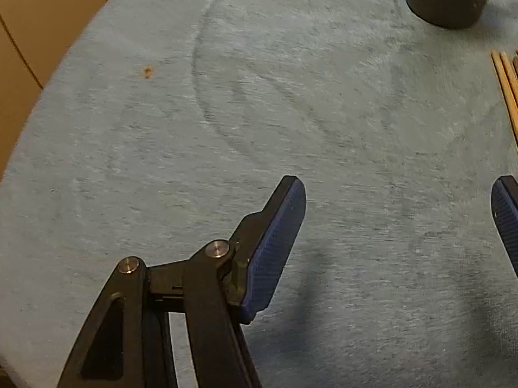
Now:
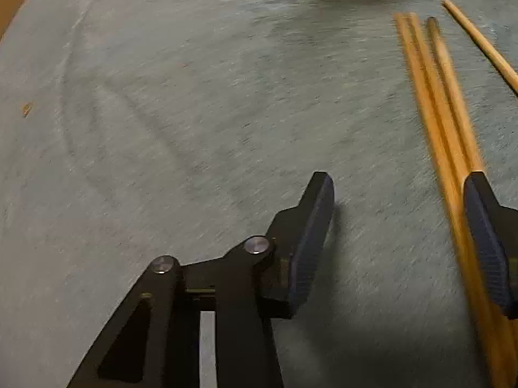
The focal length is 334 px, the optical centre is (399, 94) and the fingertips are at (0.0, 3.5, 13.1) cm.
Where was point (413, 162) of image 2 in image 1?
[508, 157]
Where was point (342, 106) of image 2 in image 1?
[458, 112]
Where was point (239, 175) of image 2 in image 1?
[382, 151]
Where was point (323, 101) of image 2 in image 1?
[443, 107]
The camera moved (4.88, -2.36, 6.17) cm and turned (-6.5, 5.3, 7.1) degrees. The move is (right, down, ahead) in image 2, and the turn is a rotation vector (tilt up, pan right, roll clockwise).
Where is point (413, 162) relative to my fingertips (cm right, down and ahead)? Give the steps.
Same point in image 1: (508, 157)
Lens distortion: too large to triangulate
Depth by eye ~ 16.1 cm
Right of the camera = (x - centre x) * depth / focal length = (413 - 399) * 16.1 / 334 = 0.7 cm
Down from the camera = (y - centre y) * depth / focal length = (162 - 94) * 16.1 / 334 = 3.3 cm
From the fingertips = (right, down, depth) - fingertips = (0.7, 3.3, 16.1) - (0.0, 3.5, 13.1) = (0.7, -0.2, 3.0) cm
Between the fingers? no
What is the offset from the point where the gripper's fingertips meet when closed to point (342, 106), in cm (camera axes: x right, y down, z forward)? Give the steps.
Same point in image 1: (458, 112)
Lens distortion: small
Without the rotation = (458, 112) rotated by (6.5, -5.3, -7.1) degrees = (426, 69)
Parallax in x = 426 - 342 = 84 px
Pixels from centre = 426 - 399 = 27 px
Depth = (focal length * move right - pixels from centre * move ahead) / parallax = (334 * 4.88 - 27 * 6.17) / 84 = (1629.92 - 166.59) / 84 = 1463.33 / 84 = 17.4 cm
Right of the camera = (x - centre x) * depth / focal length = (342 - 399) * 17.4 / 334 = -3.0 cm
Down from the camera = (y - centre y) * depth / focal length = (106 - 94) * 17.4 / 334 = 0.6 cm
From the fingertips = (right, down, depth) - fingertips = (-3.0, 0.6, 17.4) - (0.0, 3.5, 13.1) = (-3.0, -2.9, 4.3) cm
Between the fingers? no
